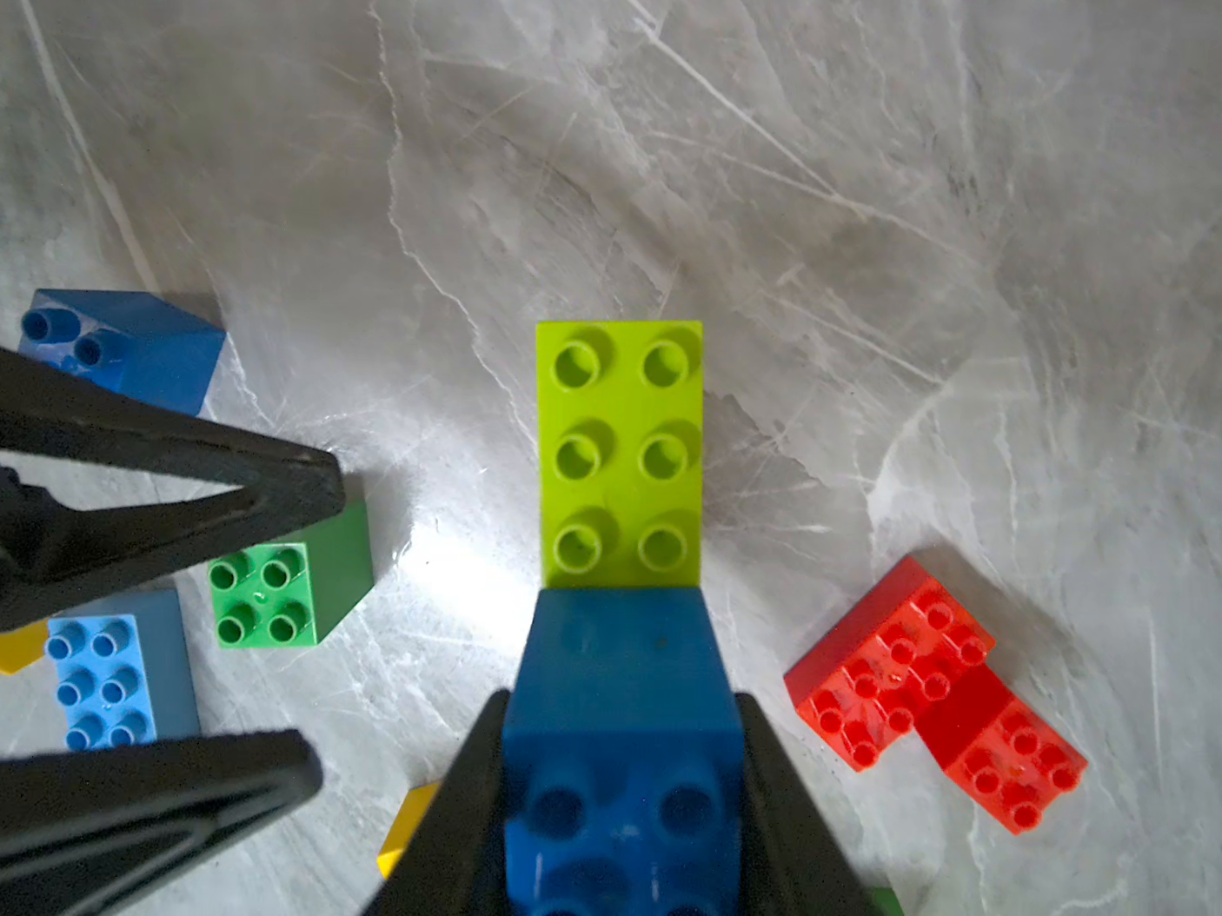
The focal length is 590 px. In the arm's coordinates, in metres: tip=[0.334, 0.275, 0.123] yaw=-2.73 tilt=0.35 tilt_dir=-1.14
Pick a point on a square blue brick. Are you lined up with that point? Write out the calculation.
Square blue brick: at (616, 687)
Where the gripper would land: (626, 727)
Gap right in the picture ≈ -0.001 m
Gap up in the picture ≈ 0.012 m
Picture right, in the arm's axes = (cos(yaw), sin(yaw)) = (cos(-2.73), sin(-2.73)) = (-0.916, -0.400)
Picture up, in the arm's axes = (-sin(yaw), cos(yaw)) = (0.400, -0.916)
Move = gap right × picture right + gap up × picture up = -0.001 × (-0.916, -0.400) + 0.012 × (0.400, -0.916) = (0.006, -0.011) m
Target = tip + move = (0.334, 0.275) + (0.006, -0.011) = (0.340, 0.264) m
Length of the move = √(0.006² + (-0.011)²) = 0.013 m
Lined up (within 0.02 m)? 0.013 < 0.02, so yes
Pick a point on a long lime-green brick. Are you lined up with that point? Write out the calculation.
Long lime-green brick: at (616, 453)
Where the gripper would land: (626, 727)
Gap right in the picture ≈ -0.002 m
Gap up in the picture ≈ 0.038 m
Picture right, in the arm's axes = (cos(yaw), sin(yaw)) = (cos(-2.73), sin(-2.73)) = (-0.916, -0.400)
Picture up, in the arm's axes = (-sin(yaw), cos(yaw)) = (0.400, -0.916)
Move = gap right × picture right + gap up × picture up = -0.002 × (-0.916, -0.400) + 0.038 × (0.400, -0.916) = (0.017, -0.034) m
Target = tip + move = (0.334, 0.275) + (0.017, -0.034) = (0.351, 0.241) m
Length of the move = √(0.017² + (-0.034)²) = 0.038 m
Lined up (within 0.02 m)? 0.038 ≥ 0.02, so no
